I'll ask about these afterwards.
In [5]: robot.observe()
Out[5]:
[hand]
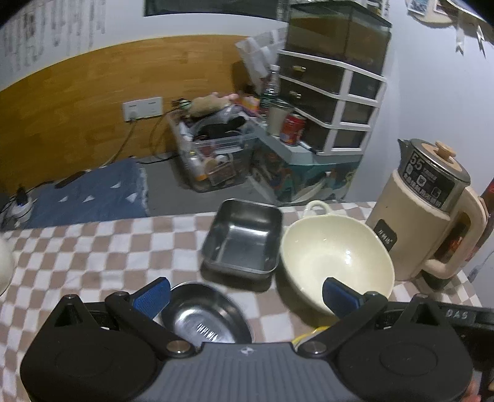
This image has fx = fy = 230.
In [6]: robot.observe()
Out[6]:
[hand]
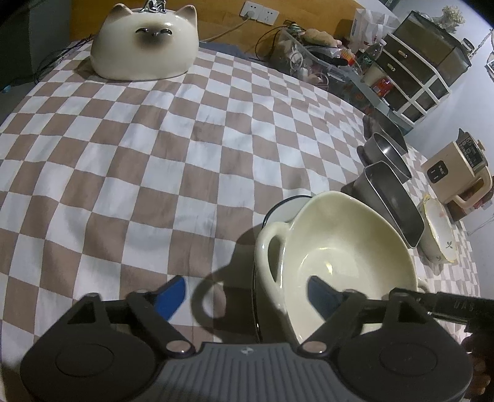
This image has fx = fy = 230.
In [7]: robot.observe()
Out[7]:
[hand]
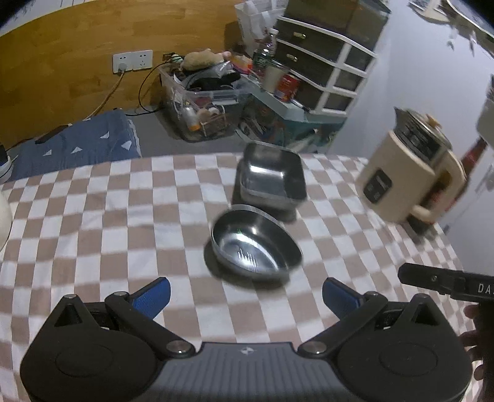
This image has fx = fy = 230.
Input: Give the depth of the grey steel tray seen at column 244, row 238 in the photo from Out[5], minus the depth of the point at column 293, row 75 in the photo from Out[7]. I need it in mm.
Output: -258
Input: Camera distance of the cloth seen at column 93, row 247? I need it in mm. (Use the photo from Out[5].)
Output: 340
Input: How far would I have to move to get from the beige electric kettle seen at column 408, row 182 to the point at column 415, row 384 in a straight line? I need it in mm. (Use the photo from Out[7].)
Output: 433
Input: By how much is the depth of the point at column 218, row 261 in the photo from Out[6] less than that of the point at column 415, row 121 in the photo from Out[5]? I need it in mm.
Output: 295
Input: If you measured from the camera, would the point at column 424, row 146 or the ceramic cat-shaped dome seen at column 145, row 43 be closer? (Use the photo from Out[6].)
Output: ceramic cat-shaped dome seen at column 145, row 43
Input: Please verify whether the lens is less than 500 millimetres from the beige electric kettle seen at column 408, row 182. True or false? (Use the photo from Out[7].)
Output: true
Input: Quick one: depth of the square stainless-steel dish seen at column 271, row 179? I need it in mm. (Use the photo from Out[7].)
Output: 416
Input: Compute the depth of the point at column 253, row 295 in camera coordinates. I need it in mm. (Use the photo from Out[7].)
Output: 278
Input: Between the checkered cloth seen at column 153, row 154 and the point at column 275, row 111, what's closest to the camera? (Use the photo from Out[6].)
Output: checkered cloth seen at column 153, row 154
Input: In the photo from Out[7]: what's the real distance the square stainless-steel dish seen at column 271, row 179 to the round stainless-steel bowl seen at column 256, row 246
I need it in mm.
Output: 158
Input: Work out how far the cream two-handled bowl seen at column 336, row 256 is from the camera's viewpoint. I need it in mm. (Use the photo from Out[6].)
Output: 230
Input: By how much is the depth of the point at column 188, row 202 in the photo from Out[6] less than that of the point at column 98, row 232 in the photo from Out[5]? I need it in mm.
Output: 154
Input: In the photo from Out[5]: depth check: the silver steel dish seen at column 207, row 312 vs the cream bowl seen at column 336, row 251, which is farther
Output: cream bowl
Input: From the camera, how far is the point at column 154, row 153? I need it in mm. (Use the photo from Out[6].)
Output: 222
